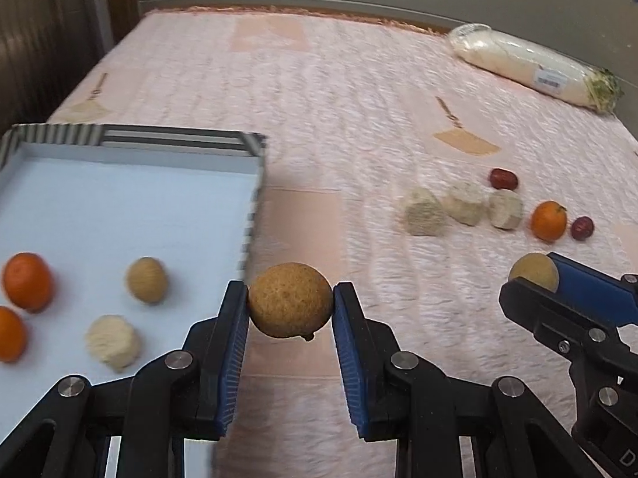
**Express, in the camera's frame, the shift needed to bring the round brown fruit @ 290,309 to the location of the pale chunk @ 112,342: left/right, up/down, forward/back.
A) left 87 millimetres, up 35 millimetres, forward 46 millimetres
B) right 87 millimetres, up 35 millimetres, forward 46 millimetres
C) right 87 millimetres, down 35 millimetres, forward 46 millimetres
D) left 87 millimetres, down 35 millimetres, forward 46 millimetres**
D)

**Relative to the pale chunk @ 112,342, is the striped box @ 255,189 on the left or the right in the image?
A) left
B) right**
B)

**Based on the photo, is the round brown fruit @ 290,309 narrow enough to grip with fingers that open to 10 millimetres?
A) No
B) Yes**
A)

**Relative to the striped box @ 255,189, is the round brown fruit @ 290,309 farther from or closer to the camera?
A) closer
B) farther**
A)

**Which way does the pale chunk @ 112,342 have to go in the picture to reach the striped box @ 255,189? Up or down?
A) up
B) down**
A)

